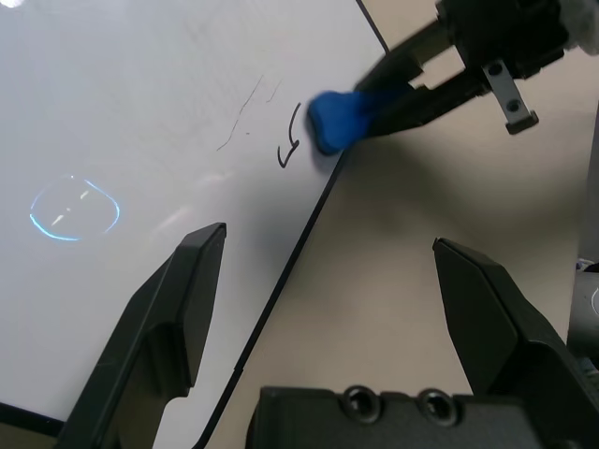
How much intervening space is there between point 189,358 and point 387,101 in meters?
0.210

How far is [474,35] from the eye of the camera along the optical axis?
0.187m

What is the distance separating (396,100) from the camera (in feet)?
0.766

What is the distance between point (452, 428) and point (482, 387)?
4.2 cm

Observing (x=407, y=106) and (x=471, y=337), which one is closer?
(x=471, y=337)

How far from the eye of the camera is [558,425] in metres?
0.073

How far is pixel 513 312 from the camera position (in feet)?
0.275

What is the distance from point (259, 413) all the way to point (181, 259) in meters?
0.048

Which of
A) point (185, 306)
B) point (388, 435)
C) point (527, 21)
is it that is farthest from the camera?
point (527, 21)

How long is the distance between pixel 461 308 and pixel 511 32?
15.1 centimetres

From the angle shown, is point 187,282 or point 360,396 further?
point 187,282

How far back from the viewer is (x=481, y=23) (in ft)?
0.602

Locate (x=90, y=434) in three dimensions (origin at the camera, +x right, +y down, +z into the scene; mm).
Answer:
(-32, 32, 57)

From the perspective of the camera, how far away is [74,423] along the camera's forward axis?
58 mm

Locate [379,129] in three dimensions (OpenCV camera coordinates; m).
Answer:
(0.052, -0.063, 0.240)

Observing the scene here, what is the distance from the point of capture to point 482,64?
191 mm

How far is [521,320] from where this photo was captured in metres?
0.082
